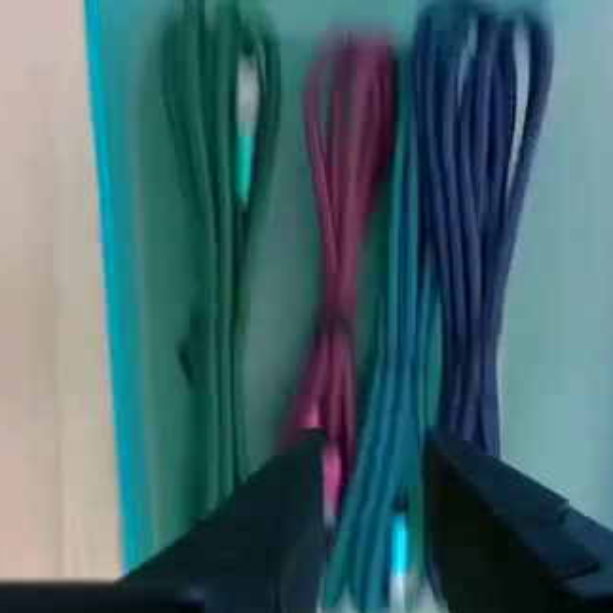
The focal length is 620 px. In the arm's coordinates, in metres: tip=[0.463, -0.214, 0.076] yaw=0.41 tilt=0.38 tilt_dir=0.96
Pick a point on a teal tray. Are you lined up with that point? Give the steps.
Teal tray: pixel (105, 285)
Going straight down, the gripper lands at: (275, 369)
Error right in the picture ≈ -0.046 m
Error up in the picture ≈ 0.025 m
Picture right, in the arm's axes = (cos(yaw), sin(yaw)) = (cos(0.41), sin(0.41)) = (0.917, 0.399)
Picture up, in the arm's axes = (-sin(yaw), cos(yaw)) = (-0.399, 0.917)
Move = error right · picture right + error up · picture up = -0.046 · (0.917, 0.399) + 0.025 · (-0.399, 0.917) = (-0.052, 0.005) m
Target = tip + move = (0.463, -0.214) + (-0.052, 0.005) = (0.411, -0.209) m
Length of the move = √((-0.052)² + 0.005²) = 0.052 m
Lined up (within 0.02 m)? 0.052 ≥ 0.02, so no
